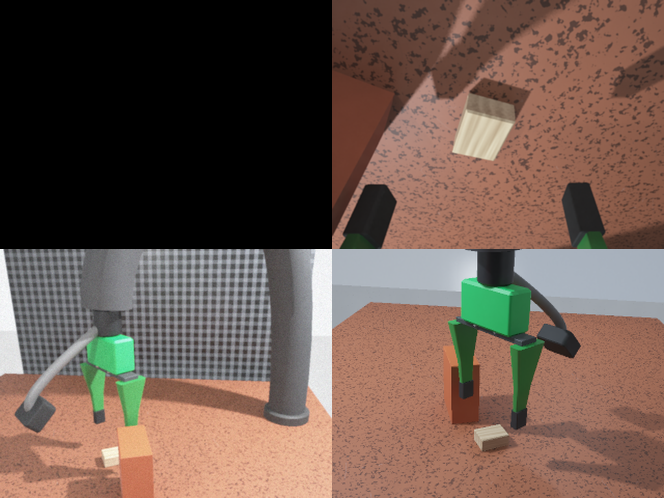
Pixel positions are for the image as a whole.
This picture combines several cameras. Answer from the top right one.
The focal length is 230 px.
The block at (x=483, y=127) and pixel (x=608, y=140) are 9.7 cm apart.
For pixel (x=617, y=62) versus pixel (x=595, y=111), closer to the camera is pixel (x=617, y=62).
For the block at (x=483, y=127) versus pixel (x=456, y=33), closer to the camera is pixel (x=456, y=33).
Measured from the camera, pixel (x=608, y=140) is 16.9 cm away.
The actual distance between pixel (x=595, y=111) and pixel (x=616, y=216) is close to 16.6 cm.
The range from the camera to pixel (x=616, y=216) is 25.3 cm.
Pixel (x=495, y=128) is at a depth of 13.4 cm.
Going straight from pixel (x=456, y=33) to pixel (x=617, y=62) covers 8.7 cm.
